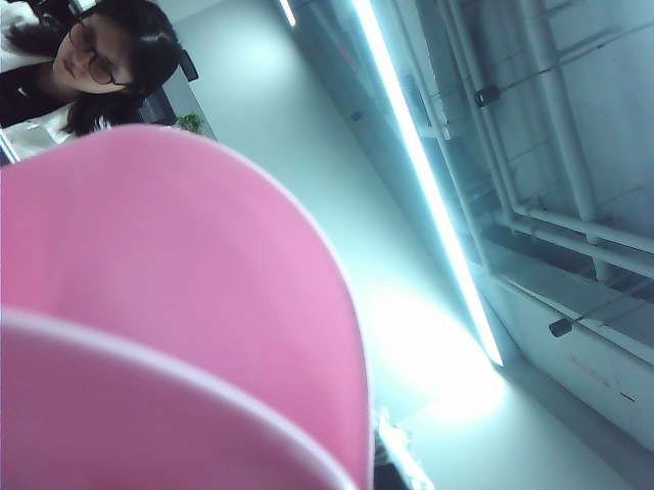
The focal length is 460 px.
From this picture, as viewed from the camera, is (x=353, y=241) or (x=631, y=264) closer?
(x=631, y=264)

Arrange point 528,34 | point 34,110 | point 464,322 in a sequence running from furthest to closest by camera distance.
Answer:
point 464,322 > point 528,34 > point 34,110

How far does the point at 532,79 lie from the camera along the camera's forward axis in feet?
10.61

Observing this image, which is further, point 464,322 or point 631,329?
point 464,322

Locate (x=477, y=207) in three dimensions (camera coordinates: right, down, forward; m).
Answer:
(1.379, -0.342, 4.431)

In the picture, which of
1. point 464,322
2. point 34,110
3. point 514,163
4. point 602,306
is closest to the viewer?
point 34,110

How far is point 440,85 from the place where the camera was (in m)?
3.92

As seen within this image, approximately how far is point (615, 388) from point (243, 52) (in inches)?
207.27

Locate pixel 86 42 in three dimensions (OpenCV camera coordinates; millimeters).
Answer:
(-491, -401, 929)

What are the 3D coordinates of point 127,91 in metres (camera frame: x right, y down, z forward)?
(-0.450, -0.333, 1.022)

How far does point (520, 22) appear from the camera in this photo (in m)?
3.11

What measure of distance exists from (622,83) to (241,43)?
4570 millimetres

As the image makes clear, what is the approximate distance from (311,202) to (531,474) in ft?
10.89

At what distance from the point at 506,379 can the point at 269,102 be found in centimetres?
402.0

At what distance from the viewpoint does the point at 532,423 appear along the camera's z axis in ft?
13.68

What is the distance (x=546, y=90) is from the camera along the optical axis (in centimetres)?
302.1

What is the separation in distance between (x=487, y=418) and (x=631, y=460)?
3.890 ft

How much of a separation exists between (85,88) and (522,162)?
3.49 metres

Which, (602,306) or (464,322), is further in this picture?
(464,322)

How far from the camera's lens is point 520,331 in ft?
15.13

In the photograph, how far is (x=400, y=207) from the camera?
5326 mm

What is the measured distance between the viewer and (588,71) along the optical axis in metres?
2.82

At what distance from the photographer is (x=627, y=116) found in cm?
270.5
